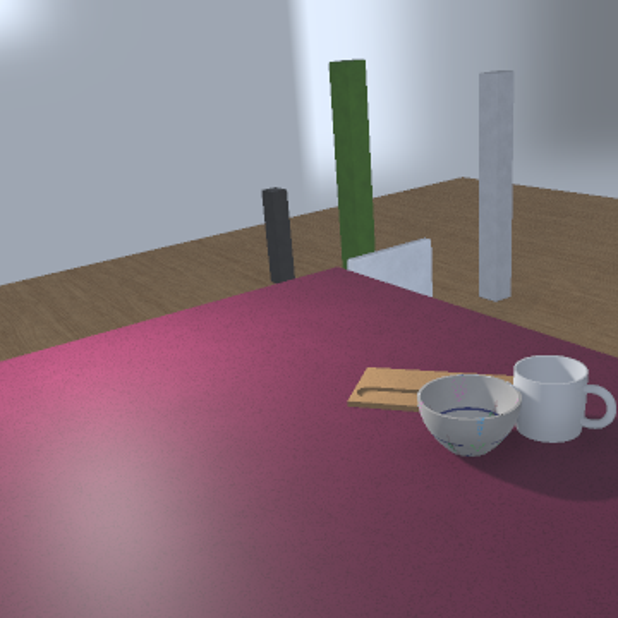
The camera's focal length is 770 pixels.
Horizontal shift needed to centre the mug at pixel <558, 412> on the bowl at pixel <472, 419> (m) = 0.104
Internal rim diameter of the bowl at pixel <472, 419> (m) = 0.109
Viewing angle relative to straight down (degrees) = 70
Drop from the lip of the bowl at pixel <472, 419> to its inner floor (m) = 0.060
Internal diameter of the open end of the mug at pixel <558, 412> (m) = 0.077
